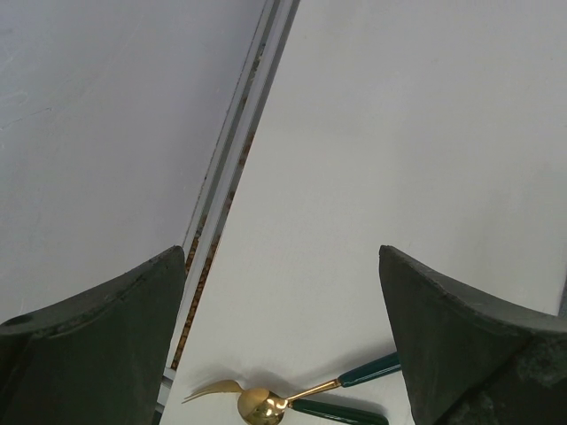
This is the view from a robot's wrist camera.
[request] Given 5 inches, is the spoon @ [264, 407] nearer the camera than that?
[A] No
[B] Yes
[reply] [A] No
[request] Find the depth of pixel [222, 383].
[A] 6.5 inches
[B] 13.5 inches
[reply] [B] 13.5 inches
[request] How far apart, point to point, are the spoon @ [264, 407] and the rail @ [232, 169]?
[A] 15.7 inches
[B] 9.7 inches
[C] 25.4 inches
[reply] [B] 9.7 inches
[request] What is the range offset of the rail @ [232, 169] behind pixel [292, 372]?
[A] 1.6 inches
[B] 2.7 inches
[C] 4.5 inches
[reply] [B] 2.7 inches
[request] If I'm looking through this camera, how far away is pixel [329, 214]?
[A] 13.3 inches
[B] 7.6 inches
[C] 23.2 inches
[D] 4.3 inches
[reply] [A] 13.3 inches
